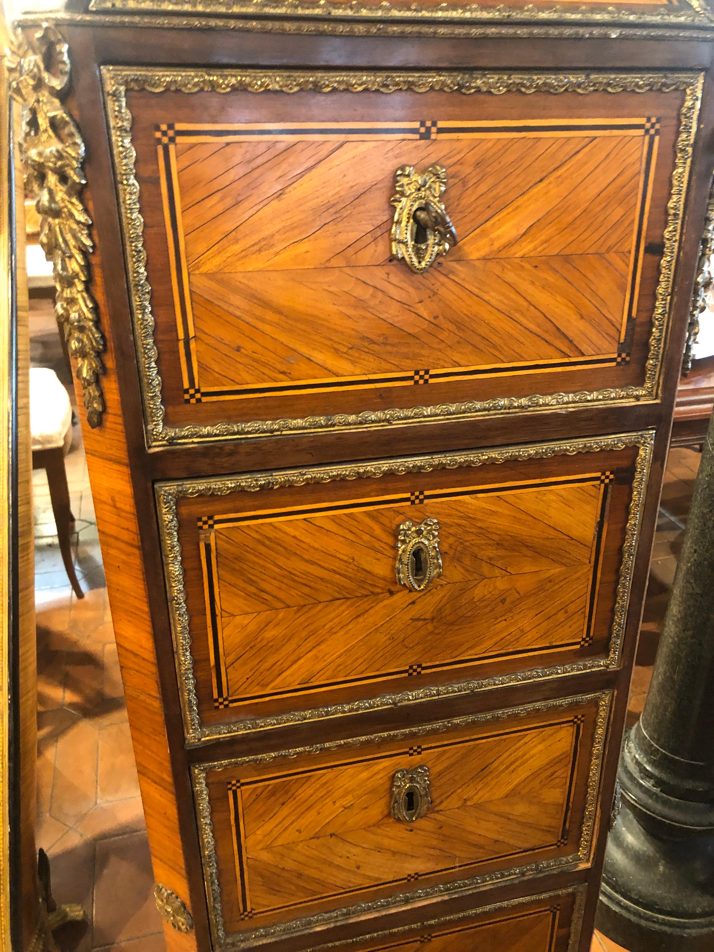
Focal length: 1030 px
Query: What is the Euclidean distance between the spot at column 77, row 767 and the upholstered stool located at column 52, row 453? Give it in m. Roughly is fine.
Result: 0.5 metres
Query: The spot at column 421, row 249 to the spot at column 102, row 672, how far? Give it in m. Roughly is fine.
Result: 1.2 metres
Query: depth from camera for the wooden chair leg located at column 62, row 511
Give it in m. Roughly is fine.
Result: 1.9 metres
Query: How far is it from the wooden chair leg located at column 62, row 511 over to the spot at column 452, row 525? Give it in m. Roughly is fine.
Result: 1.1 metres
